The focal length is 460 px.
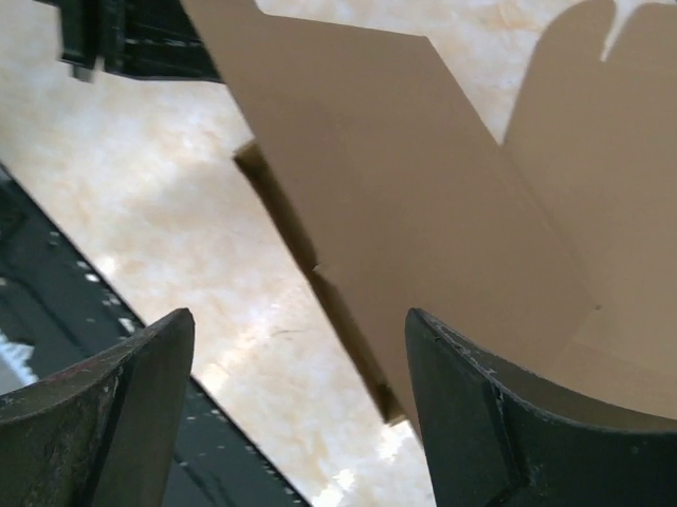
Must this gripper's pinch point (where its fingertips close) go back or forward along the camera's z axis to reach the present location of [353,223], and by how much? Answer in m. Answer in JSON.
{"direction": "forward", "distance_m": 0.071}

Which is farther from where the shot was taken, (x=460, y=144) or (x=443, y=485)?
(x=460, y=144)

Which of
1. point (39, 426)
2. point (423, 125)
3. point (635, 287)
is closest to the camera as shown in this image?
point (39, 426)

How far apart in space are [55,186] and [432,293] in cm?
42.4

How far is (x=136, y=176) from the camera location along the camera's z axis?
0.456 m

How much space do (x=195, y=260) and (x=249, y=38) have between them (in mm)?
260

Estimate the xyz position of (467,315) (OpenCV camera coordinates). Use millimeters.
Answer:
(67, 32, 243)

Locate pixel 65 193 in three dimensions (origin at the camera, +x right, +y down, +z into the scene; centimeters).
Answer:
(-28.7, -6.3, 46.0)

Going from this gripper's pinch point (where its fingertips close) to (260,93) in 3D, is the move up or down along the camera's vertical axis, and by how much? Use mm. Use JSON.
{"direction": "up", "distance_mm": 99}

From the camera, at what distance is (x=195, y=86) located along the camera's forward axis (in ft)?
1.506

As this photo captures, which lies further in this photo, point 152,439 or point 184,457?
point 184,457

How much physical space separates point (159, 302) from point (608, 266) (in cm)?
41.7

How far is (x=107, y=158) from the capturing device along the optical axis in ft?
1.508

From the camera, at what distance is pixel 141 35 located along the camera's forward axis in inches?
9.53

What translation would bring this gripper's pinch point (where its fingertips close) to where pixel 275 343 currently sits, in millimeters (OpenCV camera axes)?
(-48, 65, 284)

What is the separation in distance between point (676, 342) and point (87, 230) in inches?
21.86

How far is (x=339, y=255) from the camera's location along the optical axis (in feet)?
0.666

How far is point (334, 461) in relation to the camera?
42.0cm

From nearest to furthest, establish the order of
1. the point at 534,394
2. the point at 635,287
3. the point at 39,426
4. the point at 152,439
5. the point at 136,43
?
the point at 39,426 < the point at 534,394 < the point at 152,439 < the point at 136,43 < the point at 635,287

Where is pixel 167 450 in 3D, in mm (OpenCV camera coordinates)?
(-45, 52, 117)

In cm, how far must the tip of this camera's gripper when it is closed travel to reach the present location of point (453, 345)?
5.5

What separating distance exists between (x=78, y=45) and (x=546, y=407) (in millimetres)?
254

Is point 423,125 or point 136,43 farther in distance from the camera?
point 423,125

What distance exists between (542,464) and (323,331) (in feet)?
1.214

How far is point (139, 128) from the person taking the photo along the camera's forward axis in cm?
46.0

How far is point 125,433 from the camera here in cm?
8.9

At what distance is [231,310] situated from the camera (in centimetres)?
43.8
